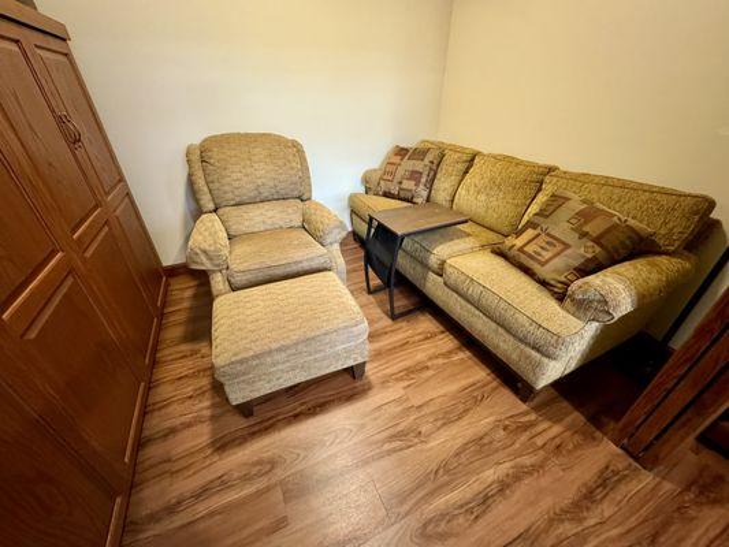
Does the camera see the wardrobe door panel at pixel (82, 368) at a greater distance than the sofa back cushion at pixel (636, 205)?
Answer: no
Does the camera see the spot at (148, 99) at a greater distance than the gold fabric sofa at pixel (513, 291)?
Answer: yes
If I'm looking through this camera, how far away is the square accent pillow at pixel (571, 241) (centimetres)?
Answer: Looks like 124.4 cm.
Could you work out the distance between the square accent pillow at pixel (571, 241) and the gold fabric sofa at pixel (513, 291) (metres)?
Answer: About 0.280 m.
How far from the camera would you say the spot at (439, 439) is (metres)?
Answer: 1.167 m or so.
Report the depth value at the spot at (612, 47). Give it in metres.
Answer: Maybe 1.388 m.
